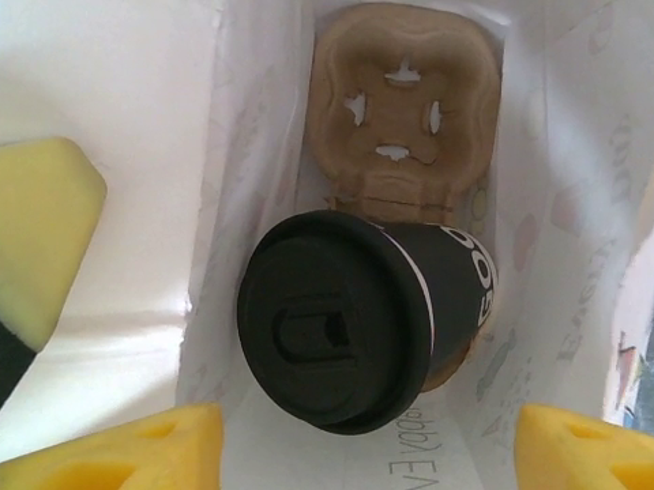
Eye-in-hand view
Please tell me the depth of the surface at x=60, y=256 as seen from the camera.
0.098 meters
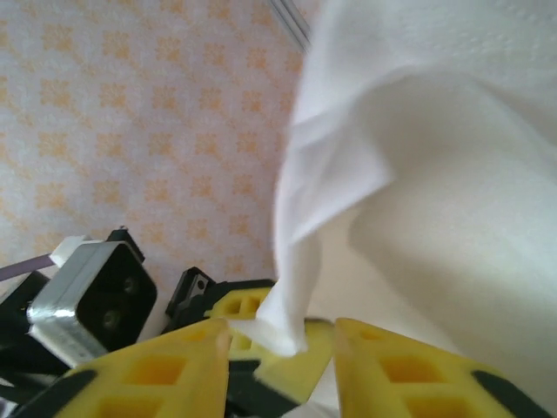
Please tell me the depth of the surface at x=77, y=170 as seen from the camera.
0.646 meters
